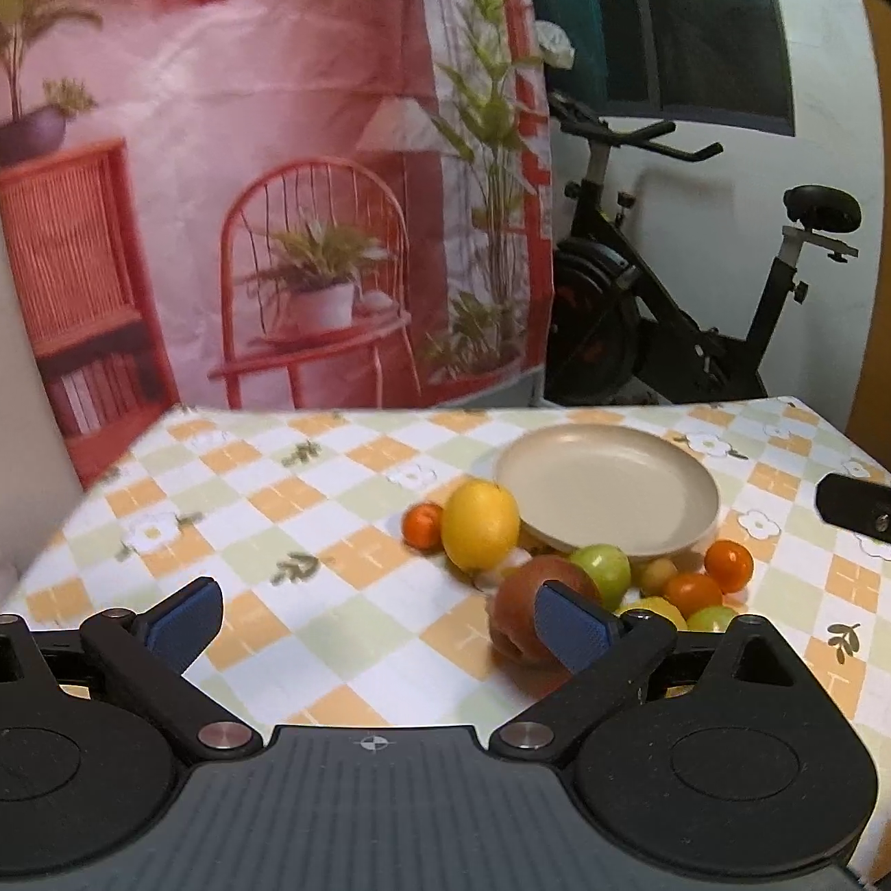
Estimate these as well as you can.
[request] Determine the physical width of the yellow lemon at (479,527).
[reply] I'd put it at 5.3 centimetres.
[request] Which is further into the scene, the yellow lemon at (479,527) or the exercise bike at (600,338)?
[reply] The exercise bike, I'd say.
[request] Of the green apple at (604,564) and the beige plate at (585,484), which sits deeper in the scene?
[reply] The beige plate is further away.
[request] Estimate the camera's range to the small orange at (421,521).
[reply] Close to 37.1 centimetres.
